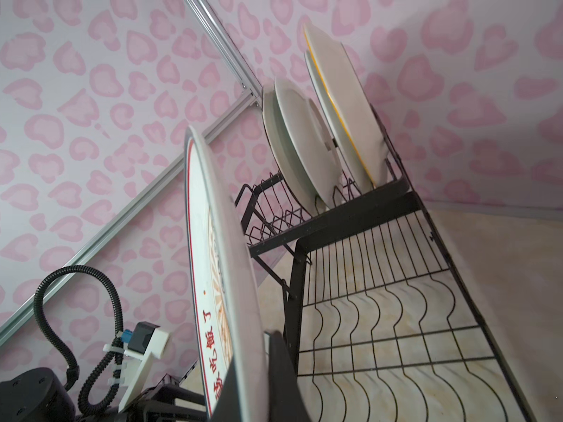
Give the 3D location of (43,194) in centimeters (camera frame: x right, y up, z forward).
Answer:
(-55.0, 3.6, 48.8)

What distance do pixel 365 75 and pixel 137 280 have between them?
705 mm

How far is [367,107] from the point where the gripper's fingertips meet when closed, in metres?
0.238

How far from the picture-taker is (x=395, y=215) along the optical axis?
1.752 ft

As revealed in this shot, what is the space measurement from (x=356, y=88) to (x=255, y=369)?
252mm

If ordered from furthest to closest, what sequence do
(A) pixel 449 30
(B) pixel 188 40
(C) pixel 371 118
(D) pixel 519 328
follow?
(B) pixel 188 40 > (A) pixel 449 30 > (D) pixel 519 328 > (C) pixel 371 118

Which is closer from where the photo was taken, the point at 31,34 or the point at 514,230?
the point at 514,230

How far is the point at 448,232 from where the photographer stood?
0.470 metres

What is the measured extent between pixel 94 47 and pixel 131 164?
0.257 metres

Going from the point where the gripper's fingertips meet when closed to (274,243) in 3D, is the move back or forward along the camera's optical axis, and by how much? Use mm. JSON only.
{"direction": "forward", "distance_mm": 237}

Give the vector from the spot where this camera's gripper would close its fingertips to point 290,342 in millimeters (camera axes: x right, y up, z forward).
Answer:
(25, -176, 344)

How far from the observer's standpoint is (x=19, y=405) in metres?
0.197

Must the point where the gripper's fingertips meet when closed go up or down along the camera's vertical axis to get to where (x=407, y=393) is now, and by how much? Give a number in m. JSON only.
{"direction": "down", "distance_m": 0.170}

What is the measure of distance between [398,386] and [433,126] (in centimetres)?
39.7

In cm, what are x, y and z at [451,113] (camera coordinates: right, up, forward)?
(27.3, 14.9, 41.6)

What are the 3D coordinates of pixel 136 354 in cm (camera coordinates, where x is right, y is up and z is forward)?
(-18.3, -16.9, 27.7)

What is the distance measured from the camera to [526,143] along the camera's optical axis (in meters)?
0.380

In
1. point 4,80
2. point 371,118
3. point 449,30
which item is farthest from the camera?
point 4,80

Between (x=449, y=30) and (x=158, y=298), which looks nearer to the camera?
(x=449, y=30)

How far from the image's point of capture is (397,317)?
391 millimetres

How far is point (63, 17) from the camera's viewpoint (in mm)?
476

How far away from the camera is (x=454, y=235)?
46.0 cm

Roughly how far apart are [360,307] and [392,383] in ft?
0.392

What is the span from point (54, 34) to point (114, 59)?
117 millimetres

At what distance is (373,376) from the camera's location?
13.93 inches

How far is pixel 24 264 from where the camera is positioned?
0.483 metres

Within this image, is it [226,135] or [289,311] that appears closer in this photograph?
[289,311]
